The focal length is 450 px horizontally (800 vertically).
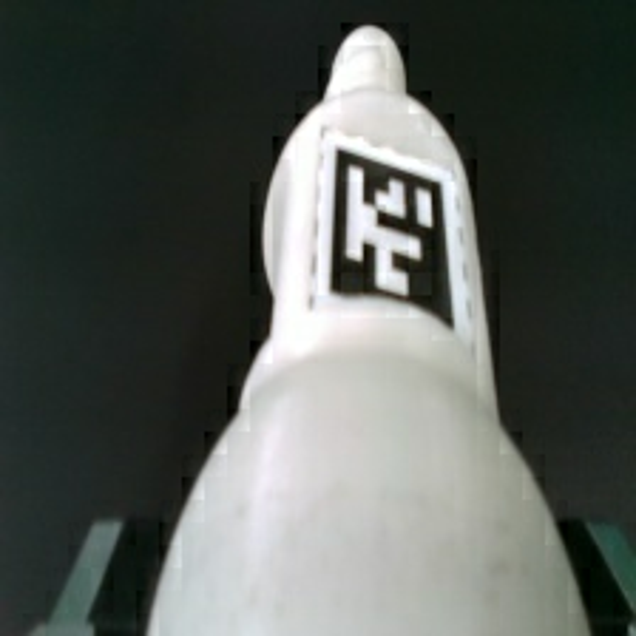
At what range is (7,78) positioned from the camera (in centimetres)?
15.9

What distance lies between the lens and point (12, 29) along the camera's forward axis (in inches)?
6.52

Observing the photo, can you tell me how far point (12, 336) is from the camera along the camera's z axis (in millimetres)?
131

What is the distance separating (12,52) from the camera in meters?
0.16

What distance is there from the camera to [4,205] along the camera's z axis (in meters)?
0.14

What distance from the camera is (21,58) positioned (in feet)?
0.53
